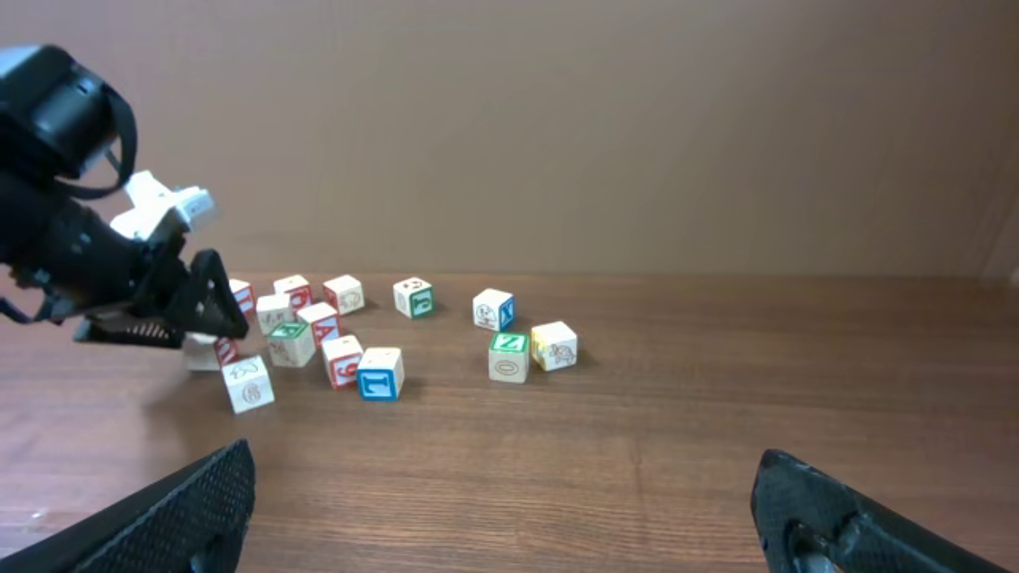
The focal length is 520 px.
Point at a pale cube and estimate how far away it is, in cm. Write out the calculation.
Position in the image: (553, 339)
Endpoints: (549, 323), (559, 368)
Size in the image = √((559 - 549)² + (368 - 323)²) = 46 px
Actual size ≈ 4.0 cm
Distance from the camera = focal length × actual size / size in the image = 520 × 4.0 / 46 = 45.2 cm
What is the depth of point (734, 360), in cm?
46.1
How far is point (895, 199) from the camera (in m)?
0.57
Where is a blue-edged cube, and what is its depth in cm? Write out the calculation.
Position in the image: (379, 368)
Endpoints: (380, 347), (380, 400)
Size in the image = 400 - 347 = 53 px
Actual size ≈ 4.2 cm
Distance from the camera = focal length × actual size / size in the image = 520 × 4.2 / 53 = 41.2 cm
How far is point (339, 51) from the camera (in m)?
0.54
